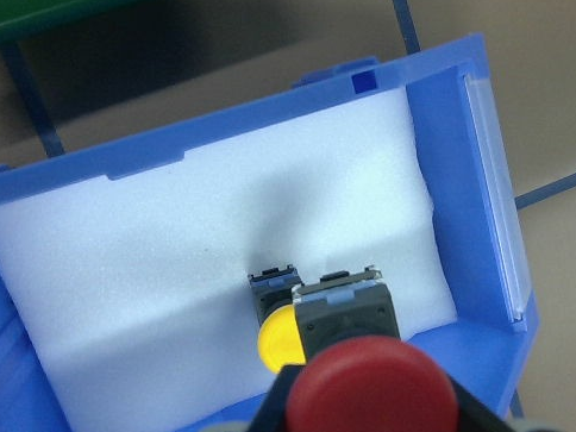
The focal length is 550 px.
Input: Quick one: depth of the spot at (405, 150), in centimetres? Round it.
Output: 35 centimetres.
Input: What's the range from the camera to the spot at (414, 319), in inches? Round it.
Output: 15 inches.
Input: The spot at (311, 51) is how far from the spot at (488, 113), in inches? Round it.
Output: 5 inches.
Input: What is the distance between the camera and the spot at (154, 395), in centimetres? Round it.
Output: 35 centimetres.
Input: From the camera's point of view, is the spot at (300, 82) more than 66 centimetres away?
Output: No.
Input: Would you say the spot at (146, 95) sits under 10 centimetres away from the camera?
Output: No.
